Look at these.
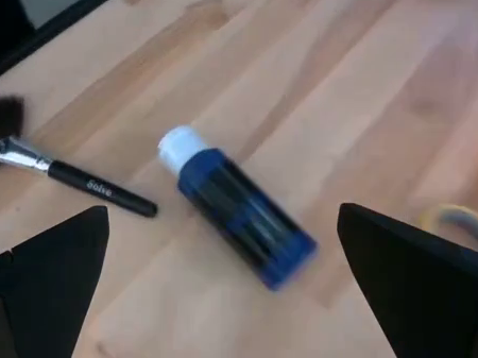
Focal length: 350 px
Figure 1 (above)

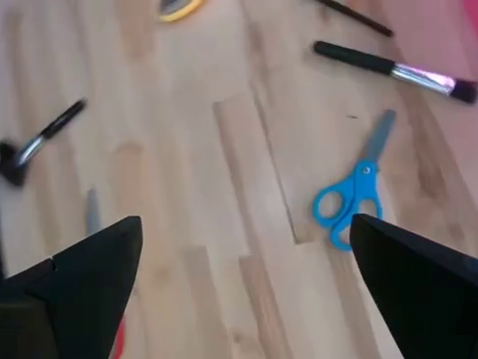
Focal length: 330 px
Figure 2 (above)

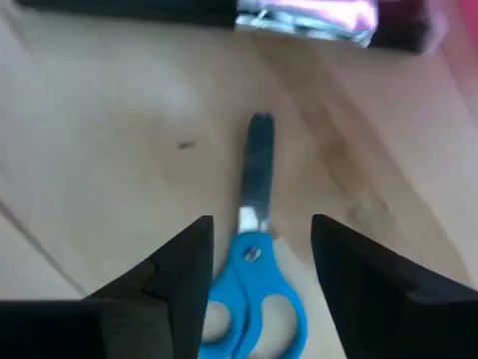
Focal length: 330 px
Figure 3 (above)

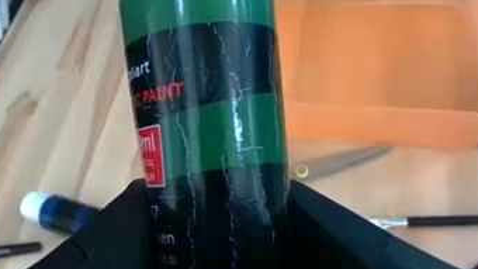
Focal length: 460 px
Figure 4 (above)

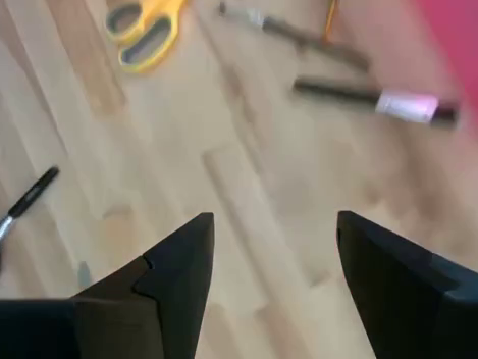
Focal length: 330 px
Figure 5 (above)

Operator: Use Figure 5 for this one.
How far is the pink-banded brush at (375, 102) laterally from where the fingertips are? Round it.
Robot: 0.10 m right
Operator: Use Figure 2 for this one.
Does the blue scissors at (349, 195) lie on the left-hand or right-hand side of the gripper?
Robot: right
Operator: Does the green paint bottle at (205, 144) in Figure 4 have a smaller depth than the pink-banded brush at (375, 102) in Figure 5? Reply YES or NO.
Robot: YES
